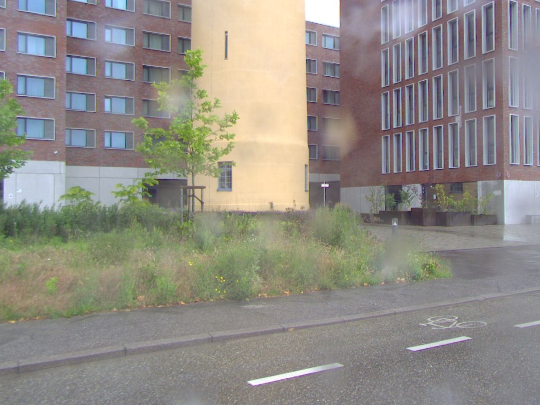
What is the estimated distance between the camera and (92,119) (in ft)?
128

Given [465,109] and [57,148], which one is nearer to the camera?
[465,109]

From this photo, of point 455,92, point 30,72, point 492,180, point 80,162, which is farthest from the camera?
point 80,162

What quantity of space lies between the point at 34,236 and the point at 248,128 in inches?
720

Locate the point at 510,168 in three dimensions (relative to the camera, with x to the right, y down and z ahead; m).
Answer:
(14.79, -2.03, 27.44)

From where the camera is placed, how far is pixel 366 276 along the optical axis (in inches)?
355

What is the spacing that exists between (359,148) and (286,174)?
1093 centimetres

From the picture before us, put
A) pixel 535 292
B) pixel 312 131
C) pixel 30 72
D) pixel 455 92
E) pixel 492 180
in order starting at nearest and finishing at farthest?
pixel 535 292
pixel 492 180
pixel 455 92
pixel 30 72
pixel 312 131

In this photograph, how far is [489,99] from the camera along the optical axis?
29.2 meters

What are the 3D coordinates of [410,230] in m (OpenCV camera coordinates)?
(4.18, 0.80, 13.39)

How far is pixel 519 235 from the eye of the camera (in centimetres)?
2787

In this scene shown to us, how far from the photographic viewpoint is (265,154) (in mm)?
29903

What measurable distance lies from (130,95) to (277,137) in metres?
17.3

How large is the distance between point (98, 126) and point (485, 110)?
100 ft

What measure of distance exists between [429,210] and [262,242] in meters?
19.7

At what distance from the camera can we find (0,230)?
12.6 m

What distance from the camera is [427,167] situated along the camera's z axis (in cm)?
3208

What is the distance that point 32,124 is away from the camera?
1329 inches

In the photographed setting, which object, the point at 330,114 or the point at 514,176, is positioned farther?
the point at 330,114

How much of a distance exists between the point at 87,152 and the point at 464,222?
30.3 meters

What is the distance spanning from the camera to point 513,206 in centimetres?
2756

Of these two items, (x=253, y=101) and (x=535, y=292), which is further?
(x=253, y=101)

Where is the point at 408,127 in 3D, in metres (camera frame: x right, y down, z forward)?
(10.38, -5.41, 33.63)
